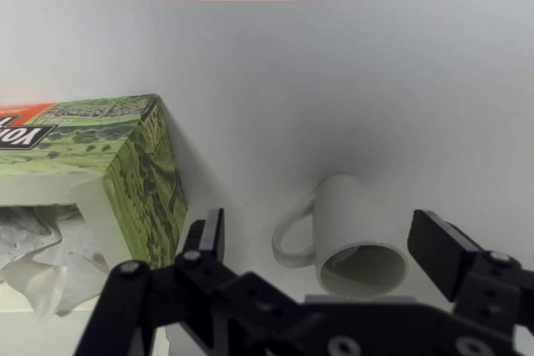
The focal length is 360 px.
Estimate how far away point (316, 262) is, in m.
0.280
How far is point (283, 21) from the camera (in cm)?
27.0
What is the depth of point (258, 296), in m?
0.091
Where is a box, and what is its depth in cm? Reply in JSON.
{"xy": [79, 152], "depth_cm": 23.0}
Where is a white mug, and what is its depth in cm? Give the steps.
Position in the image: (356, 255)
Edge pixels: (302, 204), (386, 292)
Span in pixels = sqrt((386 - 302)**2 + (292 - 204)**2) = 122 px
Real span ~ 10.5 cm
Depth = focal length * real span / span in pixels = 360 * 10.5 / 122 = 31.0 cm
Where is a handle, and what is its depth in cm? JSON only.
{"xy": [291, 259], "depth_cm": 28.8}
